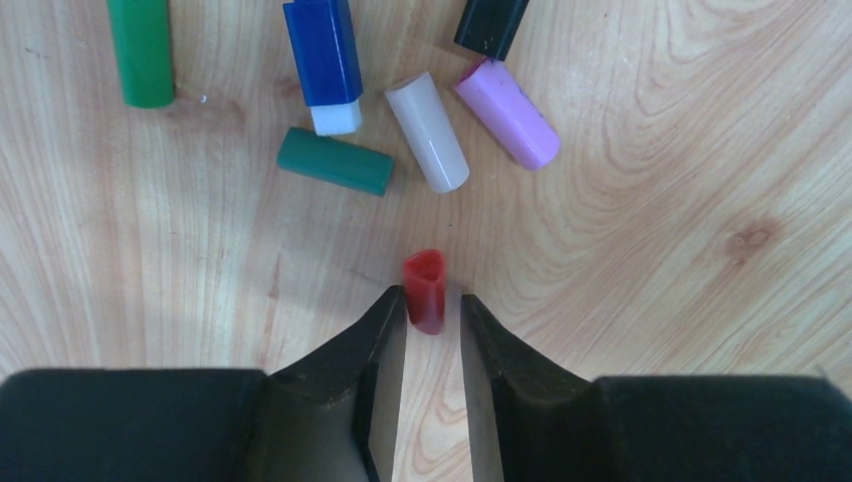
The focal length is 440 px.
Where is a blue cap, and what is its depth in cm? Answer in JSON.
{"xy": [342, 85], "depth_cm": 10.5}
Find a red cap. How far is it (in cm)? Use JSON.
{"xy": [424, 276], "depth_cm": 13.6}
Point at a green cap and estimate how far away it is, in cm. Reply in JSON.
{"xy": [321, 158], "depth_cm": 11.9}
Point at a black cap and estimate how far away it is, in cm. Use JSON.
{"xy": [489, 22], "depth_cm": 9.5}
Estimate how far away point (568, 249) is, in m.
0.14
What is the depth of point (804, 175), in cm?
11.8
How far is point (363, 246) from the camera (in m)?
0.14
